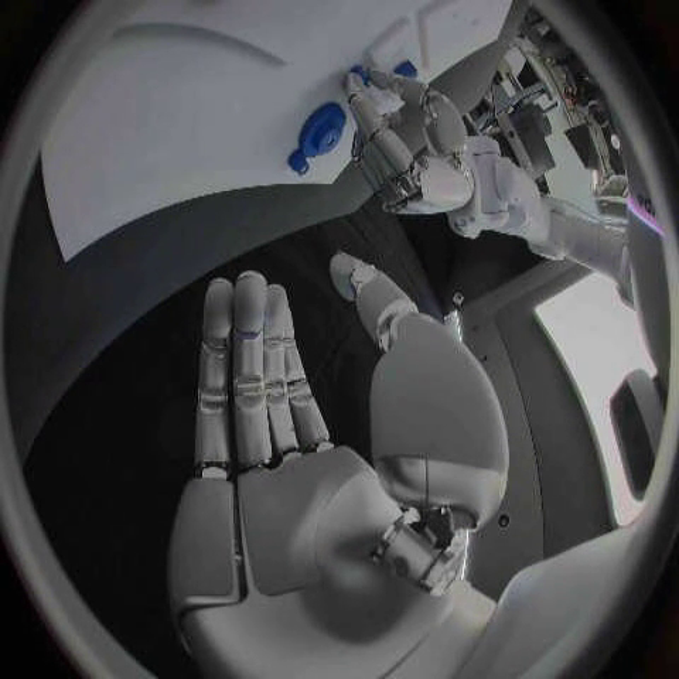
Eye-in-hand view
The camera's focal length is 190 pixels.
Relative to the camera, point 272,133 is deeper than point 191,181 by 0.8 inches.
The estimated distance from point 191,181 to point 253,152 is 2.4 inches.
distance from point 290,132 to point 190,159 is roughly 3.9 inches
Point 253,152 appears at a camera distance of 5.2 inches.
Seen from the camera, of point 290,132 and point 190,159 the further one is point 290,132.
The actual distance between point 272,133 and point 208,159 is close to 2.4 inches.
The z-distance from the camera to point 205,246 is 8.0 inches.
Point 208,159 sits 4.0 inches from the camera.
